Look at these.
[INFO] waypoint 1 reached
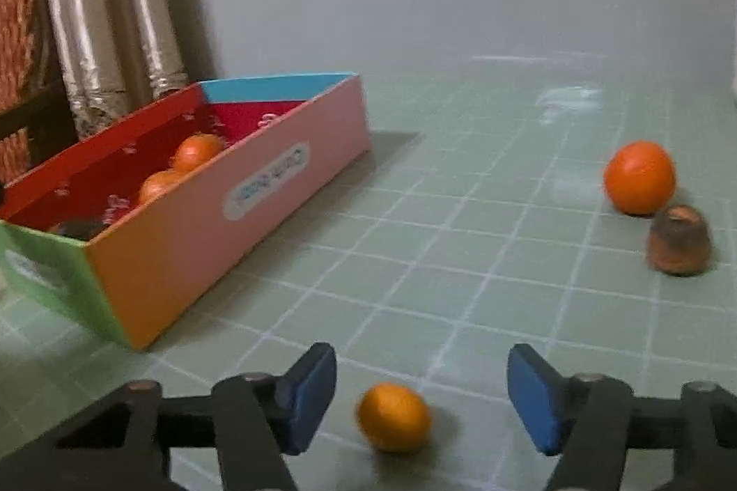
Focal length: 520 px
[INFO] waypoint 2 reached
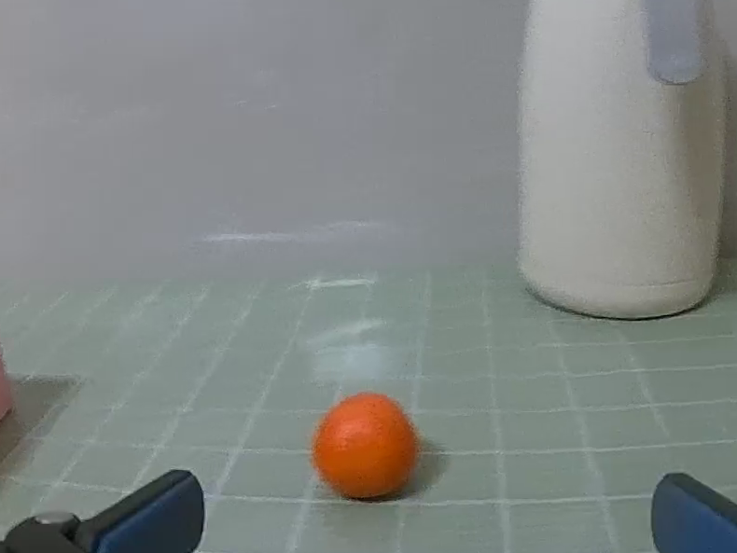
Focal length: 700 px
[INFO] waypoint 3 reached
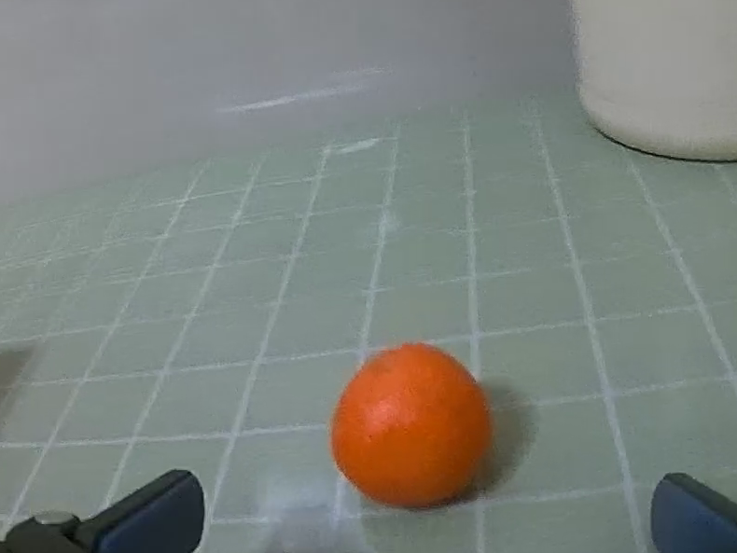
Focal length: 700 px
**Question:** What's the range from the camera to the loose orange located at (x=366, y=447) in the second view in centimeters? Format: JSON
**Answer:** {"answer_cm": 23.7}

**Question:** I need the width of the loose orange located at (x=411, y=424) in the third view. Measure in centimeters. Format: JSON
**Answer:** {"answer_cm": 3.7}

